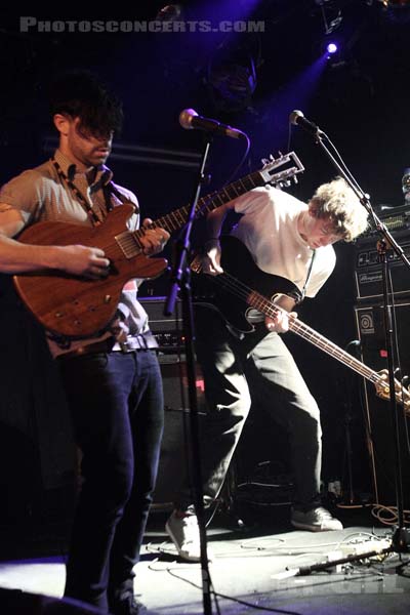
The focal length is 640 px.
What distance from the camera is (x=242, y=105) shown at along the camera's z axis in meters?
5.26

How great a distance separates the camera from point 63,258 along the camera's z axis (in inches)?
90.5

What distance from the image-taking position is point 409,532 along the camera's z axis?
3455mm

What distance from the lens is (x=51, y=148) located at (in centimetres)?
488

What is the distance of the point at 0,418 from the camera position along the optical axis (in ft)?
15.8

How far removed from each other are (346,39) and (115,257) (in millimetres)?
3539

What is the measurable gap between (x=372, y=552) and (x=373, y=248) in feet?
7.39

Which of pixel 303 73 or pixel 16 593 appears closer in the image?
pixel 16 593

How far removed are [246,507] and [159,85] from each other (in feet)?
11.8

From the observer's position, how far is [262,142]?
5.93 metres

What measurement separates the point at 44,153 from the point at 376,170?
2.86 meters

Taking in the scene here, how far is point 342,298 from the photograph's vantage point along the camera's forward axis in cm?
572

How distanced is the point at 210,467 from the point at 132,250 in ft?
5.95

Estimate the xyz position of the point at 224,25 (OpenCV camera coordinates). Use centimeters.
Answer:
(16, -222, 501)

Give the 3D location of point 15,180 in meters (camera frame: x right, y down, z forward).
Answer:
(-0.71, -0.47, 2.39)

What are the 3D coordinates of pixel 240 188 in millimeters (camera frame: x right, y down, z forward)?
(168, -567, 3020)

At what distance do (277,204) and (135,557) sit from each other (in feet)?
7.69

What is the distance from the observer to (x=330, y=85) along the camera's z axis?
552 cm

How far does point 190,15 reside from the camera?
16.1 ft

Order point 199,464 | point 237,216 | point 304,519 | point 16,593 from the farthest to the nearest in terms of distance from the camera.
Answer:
point 237,216 → point 304,519 → point 199,464 → point 16,593

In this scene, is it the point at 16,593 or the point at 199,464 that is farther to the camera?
the point at 199,464

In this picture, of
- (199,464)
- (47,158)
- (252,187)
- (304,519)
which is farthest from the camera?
(47,158)

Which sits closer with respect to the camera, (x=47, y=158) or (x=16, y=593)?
(x=16, y=593)
